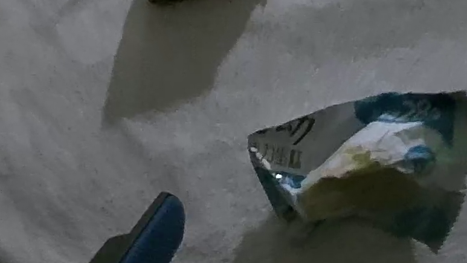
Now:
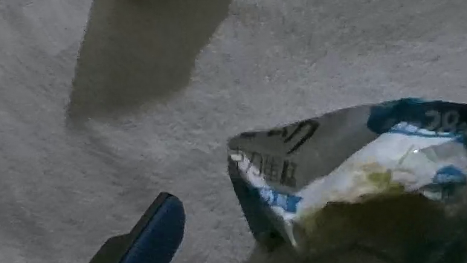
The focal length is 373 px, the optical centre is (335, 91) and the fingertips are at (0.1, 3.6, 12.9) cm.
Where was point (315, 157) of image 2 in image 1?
[314, 145]
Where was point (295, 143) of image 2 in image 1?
[299, 135]
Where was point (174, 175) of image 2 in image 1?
[199, 162]
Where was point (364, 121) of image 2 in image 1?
[352, 113]
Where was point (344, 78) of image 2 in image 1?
[341, 79]
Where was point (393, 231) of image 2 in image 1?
[380, 202]
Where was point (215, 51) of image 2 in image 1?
[234, 59]
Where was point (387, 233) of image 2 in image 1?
[376, 204]
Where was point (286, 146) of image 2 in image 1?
[292, 138]
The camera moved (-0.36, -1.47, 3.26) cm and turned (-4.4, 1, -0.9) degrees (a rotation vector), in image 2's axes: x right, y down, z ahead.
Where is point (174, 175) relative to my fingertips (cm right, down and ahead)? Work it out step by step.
Same point in image 1: (199, 162)
Lens distortion: large, but it mostly cancels out here
With the camera's turn undone = (199, 162) rotated by (4.4, -1, 0.9) degrees = (192, 131)
Shift in y = 131 - 175 = -44 px
Pixels from centre = 131 - 91 = 40 px
Depth = (focal length · move down - pixels from centre · move ahead) / shift = (373 · (-1.47) - 40 · 3.26) / (-44) = (-548.31 - 130.4) / (-44) = -678.71 / (-44) = 15.4 cm
Right of the camera ≈ -7.2 cm
Down from the camera ≈ 3.8 cm
From the fingertips = (right, down, depth) - fingertips = (-7.2, 3.8, 15.4) - (0.1, 3.6, 12.9) = (-7.3, 0.2, 2.5) cm
Between the fingers? no
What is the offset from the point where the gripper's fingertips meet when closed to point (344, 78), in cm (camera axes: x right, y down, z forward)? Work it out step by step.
Same point in image 1: (341, 79)
Lens distortion: small
With the camera's turn undone = (341, 79) rotated by (4.4, -1, 0.9) degrees = (335, 50)
Shift in y = 50 - 78 = -28 px
Pixels from centre = 50 - 91 = -41 px
Depth = (focal length · move down - pixels from centre · move ahead) / shift = (373 · (-1.47) - (-41) · 3.26) / (-28) = (-548.31 - (-133.66)) / (-28) = -414.65 / (-28) = 14.8 cm
Right of the camera = (x - centre x) · depth / focal length = (344 - 335) · 14.8 / 373 = 0.4 cm
Down from the camera = (y - centre y) · depth / focal length = (78 - 91) · 14.8 / 373 = -0.5 cm
From the fingertips = (right, down, depth) - fingertips = (0.4, -0.5, 14.8) - (0.1, 3.6, 12.9) = (0.3, -4.1, 1.9) cm
Between the fingers? no
